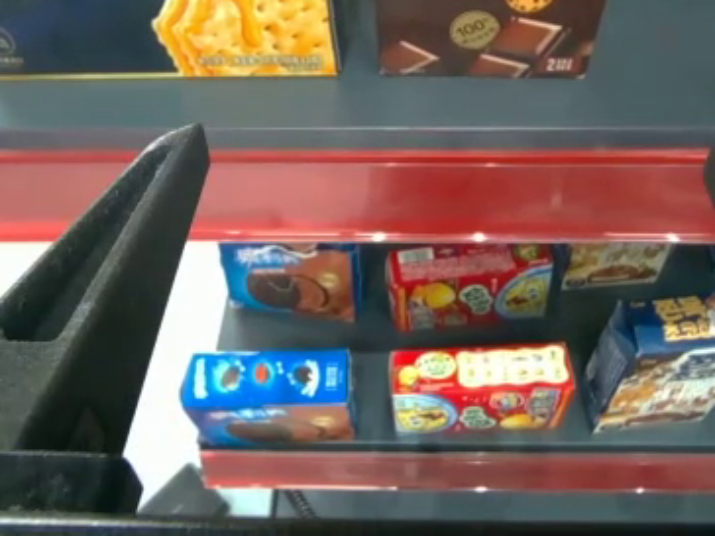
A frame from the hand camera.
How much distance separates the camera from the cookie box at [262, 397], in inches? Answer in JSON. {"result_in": 20.9}
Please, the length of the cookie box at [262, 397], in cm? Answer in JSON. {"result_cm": 13.9}
